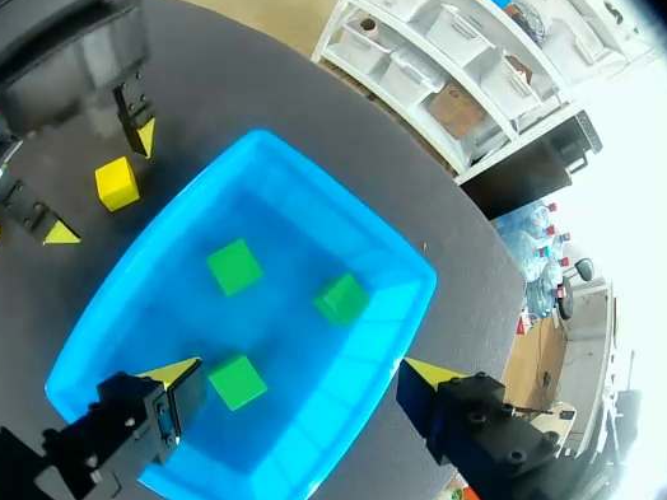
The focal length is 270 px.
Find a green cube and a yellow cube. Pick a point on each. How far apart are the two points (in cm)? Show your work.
Green cube: at (236, 270), depth ~ 17.3 cm
Yellow cube: at (117, 188), depth ~ 16.2 cm
Gap across the image ~ 11.9 cm
Depth gap = 17.3 - 16.2 = 1.1 cm
Total distance = sqrt(gap across the image**2 + depth gap**2) = sqrt(11.9**2 + 1.1**2) = 12.0 cm
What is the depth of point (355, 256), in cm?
21.3
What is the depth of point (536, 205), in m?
1.069
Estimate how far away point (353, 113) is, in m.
0.284
